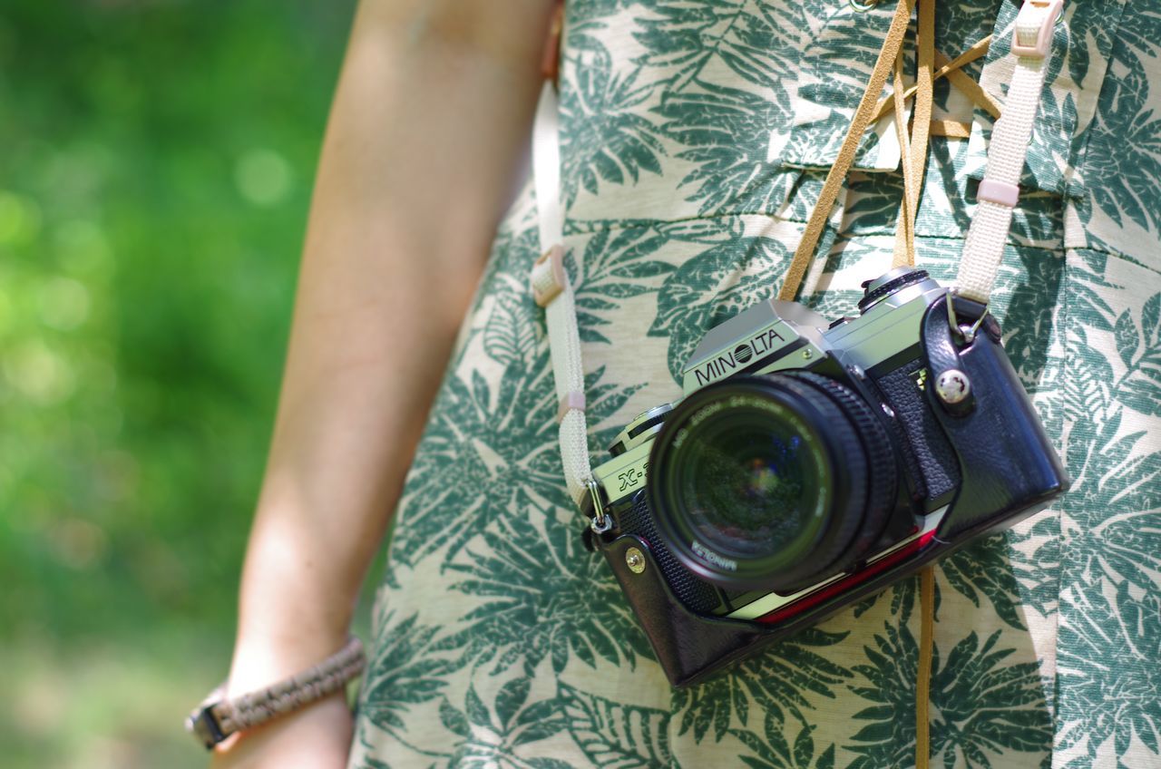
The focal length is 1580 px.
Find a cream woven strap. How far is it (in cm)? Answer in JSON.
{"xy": [560, 303], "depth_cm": 54.0}
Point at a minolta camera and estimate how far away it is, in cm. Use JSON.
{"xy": [816, 466], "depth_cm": 45.1}
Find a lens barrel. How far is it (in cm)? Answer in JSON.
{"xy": [772, 481], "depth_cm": 46.7}
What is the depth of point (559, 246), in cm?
55.3
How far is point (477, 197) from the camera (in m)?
0.64
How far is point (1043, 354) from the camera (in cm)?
48.7
